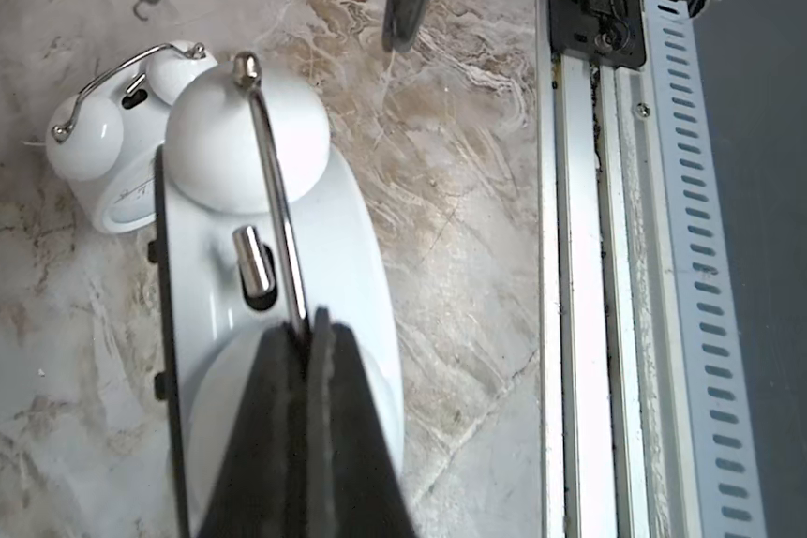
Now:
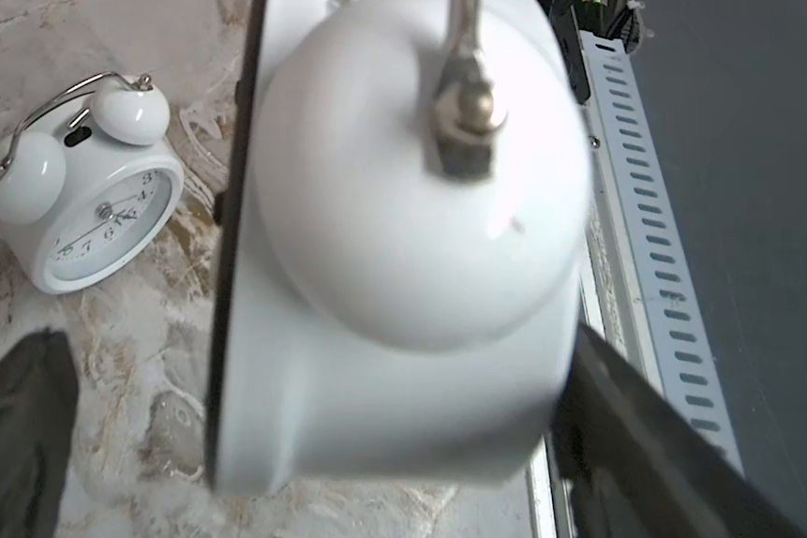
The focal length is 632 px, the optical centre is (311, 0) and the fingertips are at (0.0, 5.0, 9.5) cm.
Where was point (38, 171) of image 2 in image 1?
[98, 133]
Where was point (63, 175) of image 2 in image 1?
[121, 138]
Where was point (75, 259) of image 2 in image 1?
[132, 201]
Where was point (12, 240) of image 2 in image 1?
[75, 188]
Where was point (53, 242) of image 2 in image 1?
[113, 193]
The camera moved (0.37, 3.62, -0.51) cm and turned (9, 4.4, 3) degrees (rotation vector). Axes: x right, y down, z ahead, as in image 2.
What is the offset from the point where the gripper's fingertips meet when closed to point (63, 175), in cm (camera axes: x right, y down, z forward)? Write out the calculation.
Match in image 1: (121, 138)
Lens distortion: small
Without the rotation = (121, 138) rotated by (-9, -4.4, -3) degrees = (66, 264)
Shift in y = 264 - 175 = 89 px
Pixels from centre = 264 - 0 = 264 px
Depth = (focal length * move down - pixels from centre * move ahead) / shift = (632 * 3.62 - 264 * (-0.51)) / 89 = (2287.84 - (-134.64)) / 89 = 2422.48 / 89 = 27.2 cm
Right of the camera ≈ -10.7 cm
Down from the camera ≈ 7.1 cm
Offset = (right, down, depth) - fingertips = (-10.7, 7.1, 27.2) - (0.0, 5.0, 9.5) = (-10.7, 2.1, 17.7) cm
Would the fingertips close on that exact spot? no
